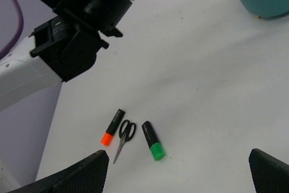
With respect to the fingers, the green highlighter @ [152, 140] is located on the left.
